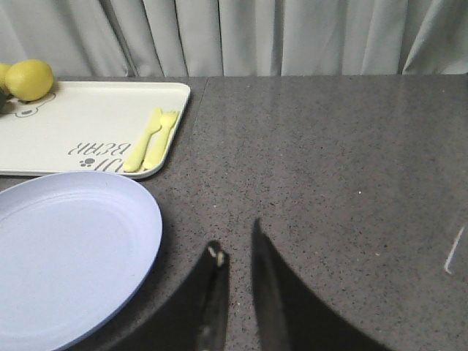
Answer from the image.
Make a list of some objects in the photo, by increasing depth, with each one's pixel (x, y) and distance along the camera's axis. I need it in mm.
white plate: [75, 247]; 382 mm
yellow fork: [153, 157]; 487 mm
white tray: [79, 125]; 575 mm
yellow lemon: [28, 80]; 612 mm
gray curtain: [144, 38]; 676 mm

